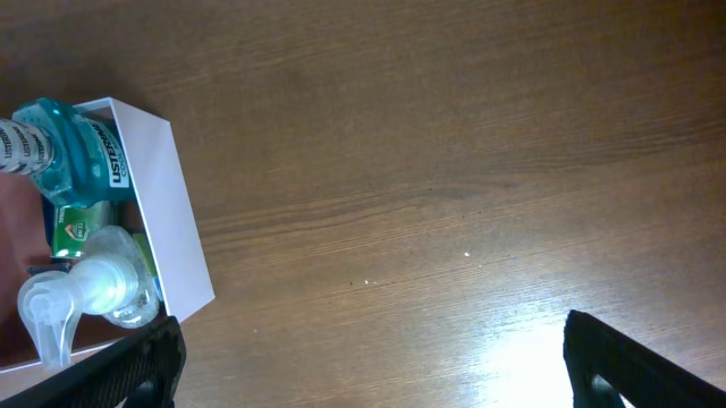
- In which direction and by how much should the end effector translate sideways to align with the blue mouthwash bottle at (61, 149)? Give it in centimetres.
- Left: 20.1 centimetres
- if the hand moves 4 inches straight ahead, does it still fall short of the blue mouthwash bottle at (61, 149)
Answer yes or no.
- Yes
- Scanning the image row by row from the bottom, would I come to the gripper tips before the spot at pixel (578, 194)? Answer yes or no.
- Yes
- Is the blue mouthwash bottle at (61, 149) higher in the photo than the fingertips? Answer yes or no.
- Yes
